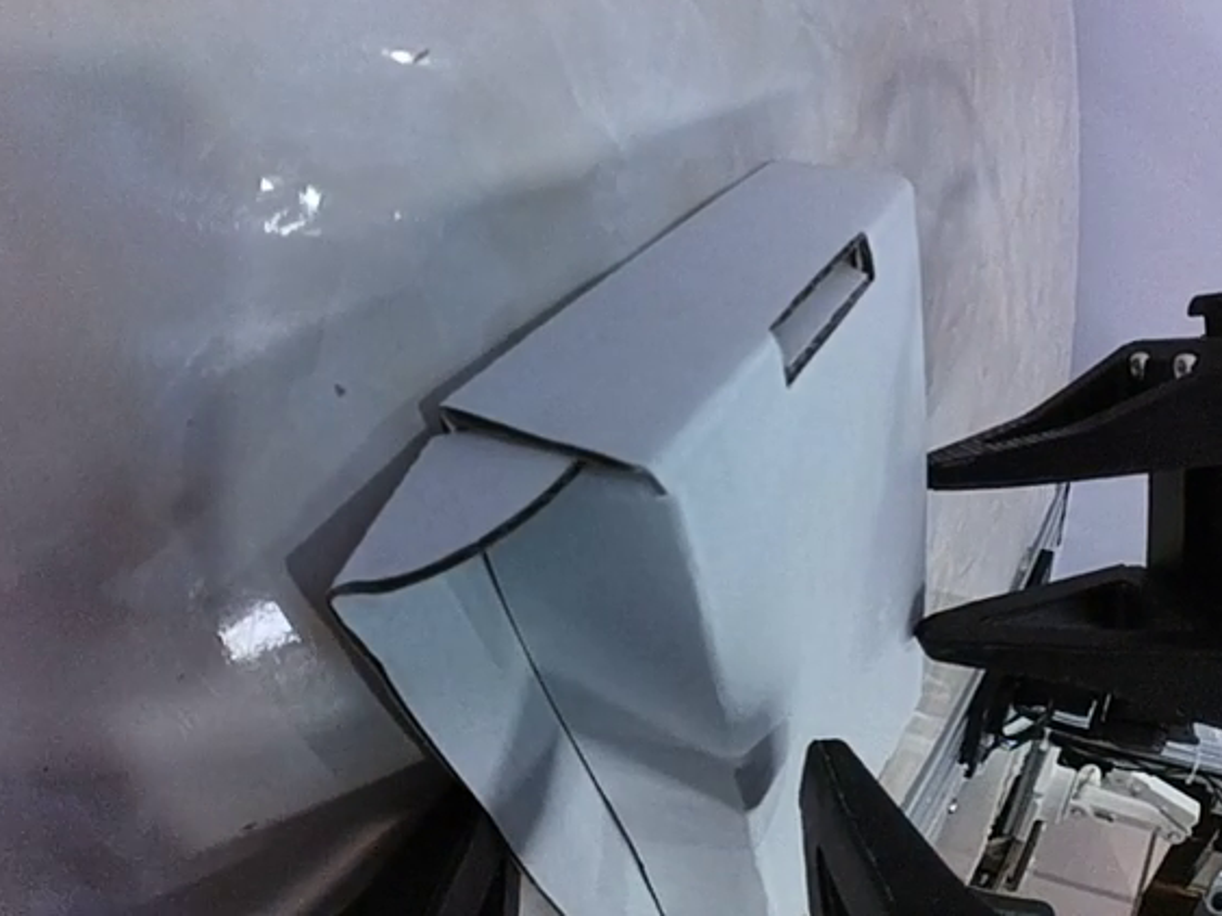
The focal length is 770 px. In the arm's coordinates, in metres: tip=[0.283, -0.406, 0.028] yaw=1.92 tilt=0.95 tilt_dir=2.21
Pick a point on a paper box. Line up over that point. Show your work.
Paper box: at (634, 584)
Going straight down, the gripper lands at: (658, 775)
Gap right in the image ≈ -0.012 m
Gap up in the image ≈ 0.035 m
Image right, in the arm's axes = (cos(yaw), sin(yaw)) = (cos(1.92), sin(1.92)) = (-0.342, 0.940)
Image up, in the arm's axes = (-sin(yaw), cos(yaw)) = (-0.940, -0.342)
Move = gap right × image right + gap up × image up = -0.012 × (-0.342, 0.940) + 0.035 × (-0.940, -0.342) = (-0.029, -0.023) m
New position = tip + move = (0.283, -0.406) + (-0.029, -0.023) = (0.254, -0.429) m
Distance to move = √((-0.029)² + (-0.023)²) = 0.037 m
Lined up to begin with (within 0.02 m)? 0.037 ≥ 0.02, so no
